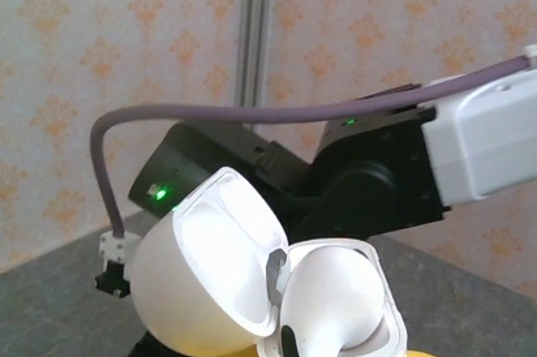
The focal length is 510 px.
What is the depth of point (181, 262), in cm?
6.0
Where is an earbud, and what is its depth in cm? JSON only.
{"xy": [334, 293], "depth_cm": 6.9}
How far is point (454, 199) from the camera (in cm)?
25.7
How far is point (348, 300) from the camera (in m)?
0.069
